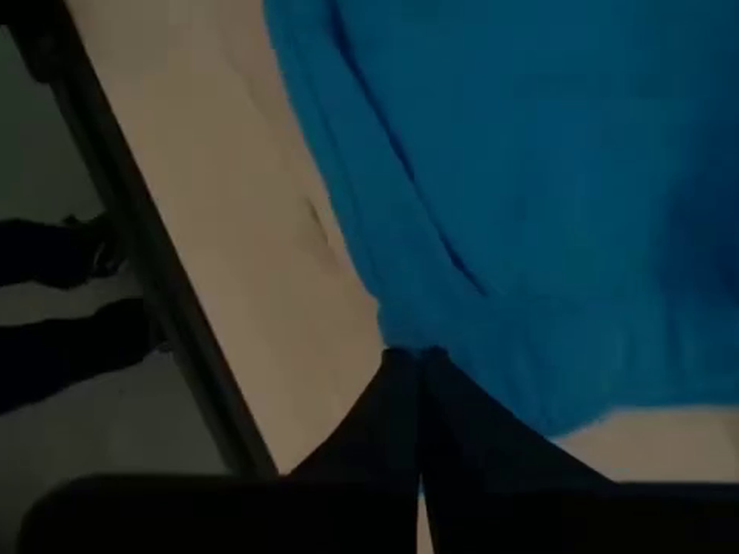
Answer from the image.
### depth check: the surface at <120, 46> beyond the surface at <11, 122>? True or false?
False.

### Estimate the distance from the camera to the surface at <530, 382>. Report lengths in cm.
Roughly 16.1 cm.

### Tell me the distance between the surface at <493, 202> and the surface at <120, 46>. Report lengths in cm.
Roughly 14.2 cm.

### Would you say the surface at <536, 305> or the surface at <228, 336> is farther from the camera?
The surface at <228, 336>.

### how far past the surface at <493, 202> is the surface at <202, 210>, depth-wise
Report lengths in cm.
Roughly 2.7 cm.

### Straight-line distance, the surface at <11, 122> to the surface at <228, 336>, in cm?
Roughly 102.5 cm.

